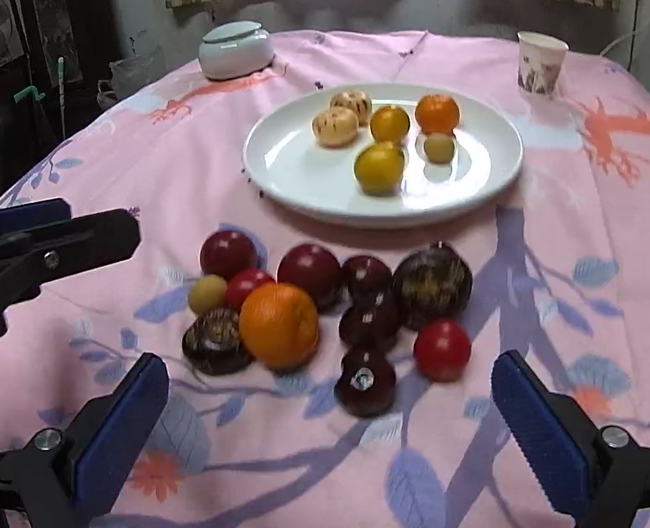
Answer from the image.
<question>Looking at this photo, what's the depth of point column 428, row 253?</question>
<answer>217 millimeters</answer>
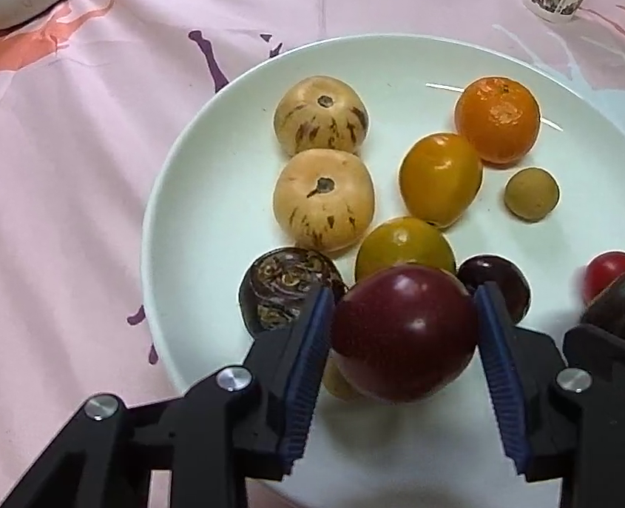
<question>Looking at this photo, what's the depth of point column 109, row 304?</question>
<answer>194 millimeters</answer>
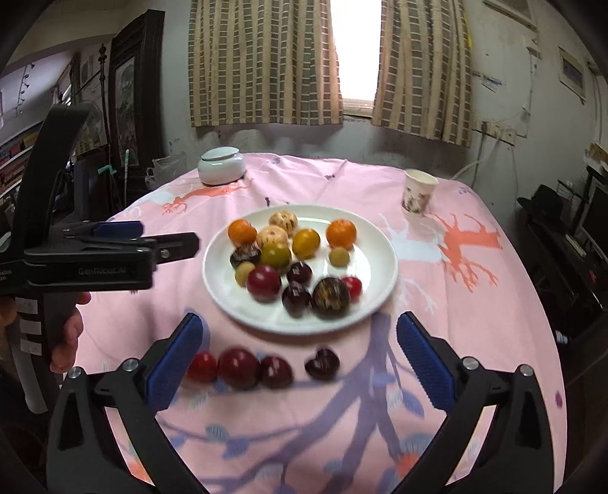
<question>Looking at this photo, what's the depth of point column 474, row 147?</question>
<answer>830 millimeters</answer>
